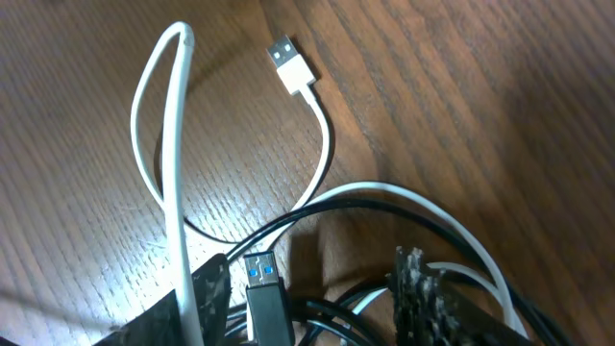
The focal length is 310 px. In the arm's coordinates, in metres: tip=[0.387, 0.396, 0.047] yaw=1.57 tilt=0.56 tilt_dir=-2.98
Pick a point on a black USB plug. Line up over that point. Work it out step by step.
Black USB plug: at (265, 291)
Where the gripper would land: (314, 259)
Offset right in the picture ≈ -0.017 m
Offset up in the picture ≈ -0.008 m
Picture right, in the arm's axes = (cos(yaw), sin(yaw)) = (cos(1.57), sin(1.57)) = (0.001, 1.000)
Picture up, in the arm's axes = (-sin(yaw), cos(yaw)) = (-1.000, 0.001)
Move = offset right * picture right + offset up * picture up = -0.017 * (0.001, 1.000) + (-0.008) * (-1.000, 0.001) = (0.008, -0.017) m
Target = tip + move = (0.387, 0.396) + (0.008, -0.017) = (0.395, 0.379) m
Distance to move = sqrt(0.008^2 + (-0.017)^2) = 0.019 m
Already lined up (within 0.02 m)? 0.019 < 0.02, so yes
